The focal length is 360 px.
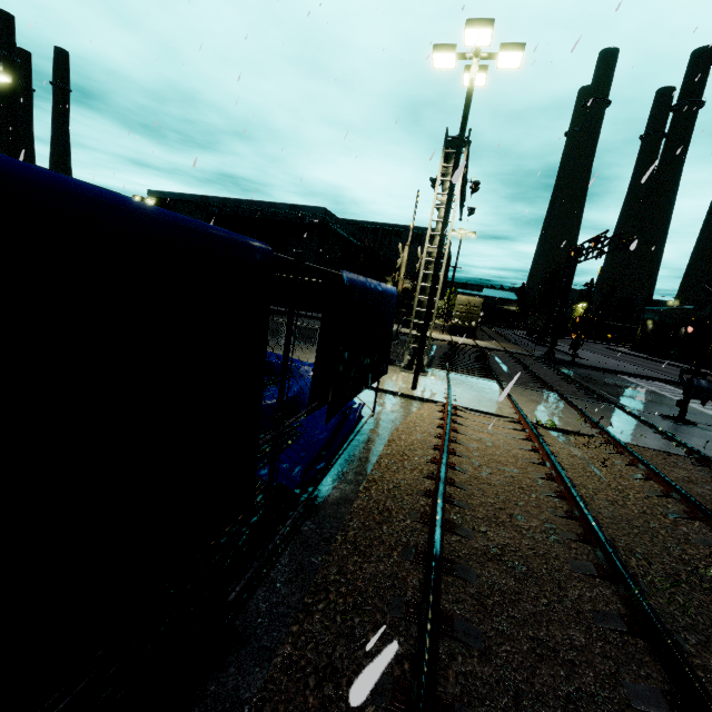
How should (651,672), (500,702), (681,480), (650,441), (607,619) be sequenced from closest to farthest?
(500,702), (651,672), (607,619), (681,480), (650,441)

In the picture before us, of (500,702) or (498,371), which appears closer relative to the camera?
(500,702)

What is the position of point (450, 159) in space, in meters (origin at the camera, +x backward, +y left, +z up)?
(-13.07, -3.45, 7.21)

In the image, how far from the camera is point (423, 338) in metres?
11.3

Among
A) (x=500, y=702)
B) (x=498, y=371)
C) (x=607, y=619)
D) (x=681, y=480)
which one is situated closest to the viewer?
(x=500, y=702)

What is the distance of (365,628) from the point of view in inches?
122

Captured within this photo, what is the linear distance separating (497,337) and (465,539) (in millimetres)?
43046

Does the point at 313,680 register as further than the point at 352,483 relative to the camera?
No

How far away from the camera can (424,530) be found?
4496 mm

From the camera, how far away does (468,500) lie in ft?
17.7

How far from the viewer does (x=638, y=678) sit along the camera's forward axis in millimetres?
3008

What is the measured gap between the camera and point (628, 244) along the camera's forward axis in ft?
69.3

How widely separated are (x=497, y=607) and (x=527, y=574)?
0.76 meters

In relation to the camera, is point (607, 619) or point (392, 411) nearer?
point (607, 619)

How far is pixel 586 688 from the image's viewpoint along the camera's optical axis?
9.40 feet

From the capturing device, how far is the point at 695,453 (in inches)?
366

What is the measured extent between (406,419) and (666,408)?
15.3 m

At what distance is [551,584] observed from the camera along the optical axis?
3.94 meters

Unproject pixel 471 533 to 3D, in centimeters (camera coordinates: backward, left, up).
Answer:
(-460, -149, -229)

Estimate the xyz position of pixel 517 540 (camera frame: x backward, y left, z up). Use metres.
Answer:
(-4.63, -2.10, -2.39)

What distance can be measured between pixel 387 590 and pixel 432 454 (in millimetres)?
3543

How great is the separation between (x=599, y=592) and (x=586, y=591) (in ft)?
0.46

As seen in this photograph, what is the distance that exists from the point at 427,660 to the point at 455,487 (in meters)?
3.23
